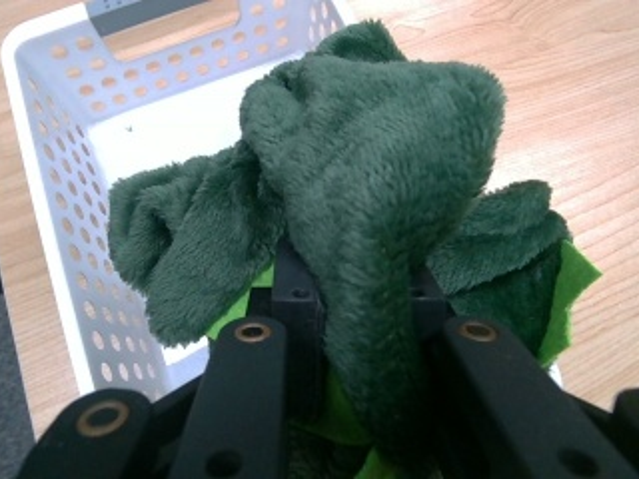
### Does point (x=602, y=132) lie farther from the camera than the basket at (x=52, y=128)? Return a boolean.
True

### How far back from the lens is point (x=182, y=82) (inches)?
11.0

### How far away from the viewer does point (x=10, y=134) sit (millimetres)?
277

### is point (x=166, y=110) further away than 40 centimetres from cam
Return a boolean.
False

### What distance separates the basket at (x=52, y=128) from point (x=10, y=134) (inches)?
3.4

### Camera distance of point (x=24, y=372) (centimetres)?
23.1

